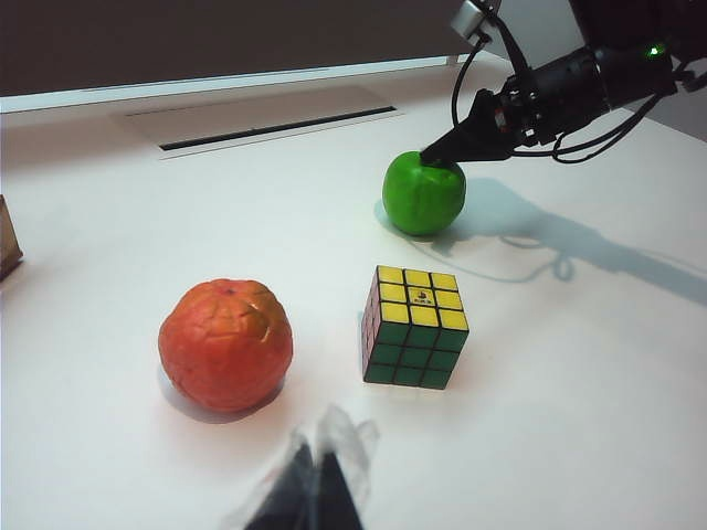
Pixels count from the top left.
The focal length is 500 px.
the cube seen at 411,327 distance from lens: 0.308 metres
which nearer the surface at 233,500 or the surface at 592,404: The surface at 233,500
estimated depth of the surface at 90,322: 0.334 metres
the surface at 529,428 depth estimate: 0.334 metres
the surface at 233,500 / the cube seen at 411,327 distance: 0.137 metres
